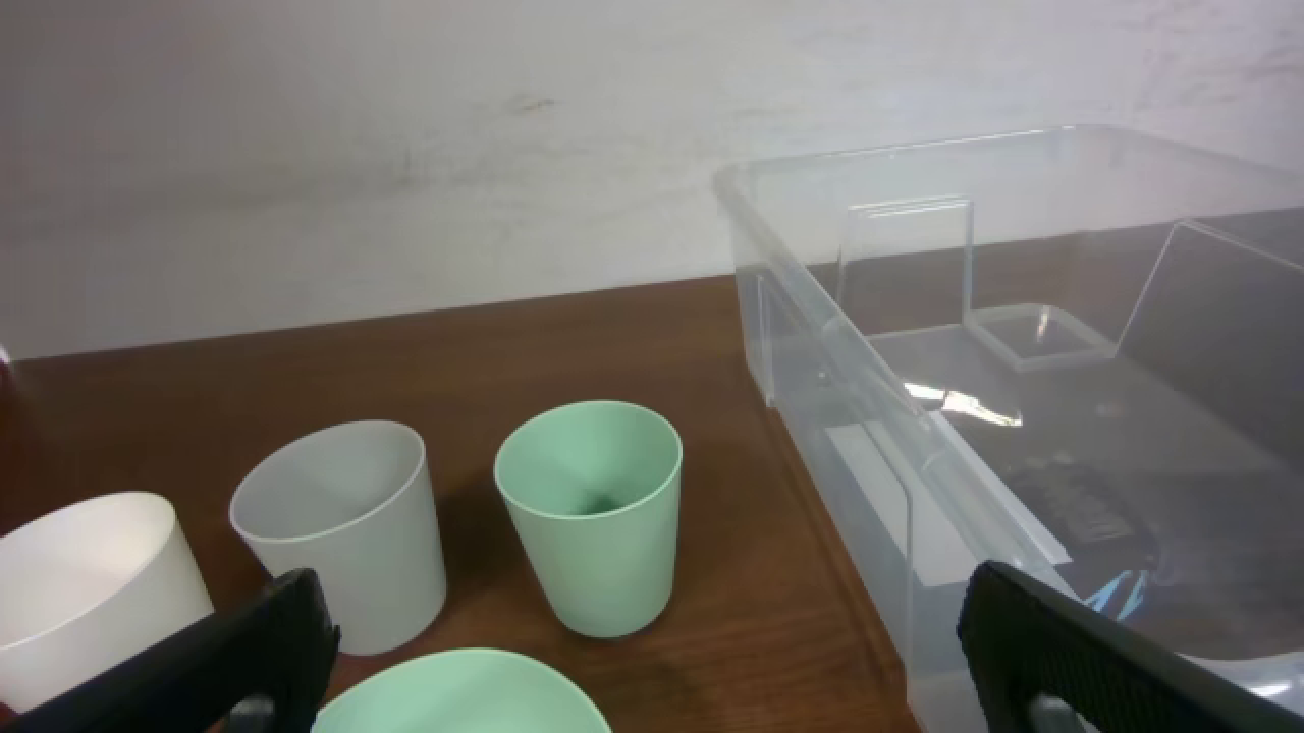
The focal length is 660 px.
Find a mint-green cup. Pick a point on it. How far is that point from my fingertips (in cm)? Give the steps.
Where the fingertips would meet: pixel (648, 602), depth ~ 9.5 cm
Mint-green cup: pixel (591, 459), depth ~ 31.5 cm
Forward = object depth - fingertip depth = 31.5 - 9.5 = 22.0 cm
Right of the fingertips ~ -2.9 cm
Down from the fingertips ~ 0.9 cm
Distance = sqrt(forward**2 + right**2 + down**2) = sqrt(22.0**2 + (-2.9)**2 + 0.9**2) = 22.2 cm
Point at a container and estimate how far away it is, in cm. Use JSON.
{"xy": [1021, 292], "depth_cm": 45.7}
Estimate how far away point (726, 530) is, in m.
0.343
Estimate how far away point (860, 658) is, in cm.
27.3
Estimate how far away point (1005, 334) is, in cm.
44.7
